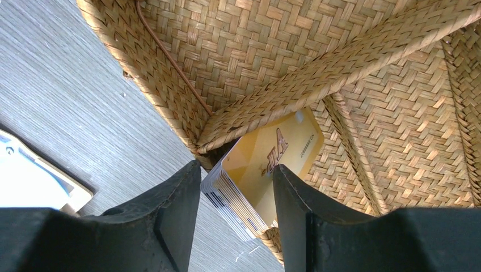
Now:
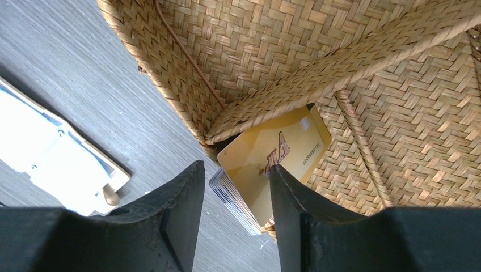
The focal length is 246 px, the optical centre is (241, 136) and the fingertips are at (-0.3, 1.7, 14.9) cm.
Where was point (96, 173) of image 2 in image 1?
[53, 192]
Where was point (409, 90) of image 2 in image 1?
[391, 92]
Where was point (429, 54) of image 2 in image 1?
[408, 58]
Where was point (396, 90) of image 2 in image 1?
[379, 93]
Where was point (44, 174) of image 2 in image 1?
out of view
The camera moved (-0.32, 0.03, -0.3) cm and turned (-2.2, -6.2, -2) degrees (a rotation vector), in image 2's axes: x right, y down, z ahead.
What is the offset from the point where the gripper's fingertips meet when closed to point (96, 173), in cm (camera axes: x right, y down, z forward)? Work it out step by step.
In image 1: (53, 192)
Lens distortion: small
Without the rotation = (53, 192) rotated by (2.2, 6.2, 2) degrees = (92, 173)
Parallax in x = 92 − 96 = -4 px, too small to triangulate
Depth by eye ≈ 25.1 cm
Right of the camera ≈ -15.0 cm
Down from the camera ≈ 3.7 cm
From the fingertips = (right, down, depth) − fingertips = (-15.0, 3.7, 25.1) − (-0.3, 1.7, 14.9) = (-14.7, 2.0, 10.2) cm
Between the fingers? no
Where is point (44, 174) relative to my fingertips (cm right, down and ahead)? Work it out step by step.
In image 1: out of view, so can't triangulate
Depth by eye ≈ 27.1 cm
Right of the camera ≈ -22.0 cm
Down from the camera ≈ 4.2 cm
From the fingertips = (right, down, depth) − fingertips = (-22.0, 4.2, 27.1) − (-0.3, 1.7, 14.9) = (-21.7, 2.5, 12.2) cm
Between the fingers? no
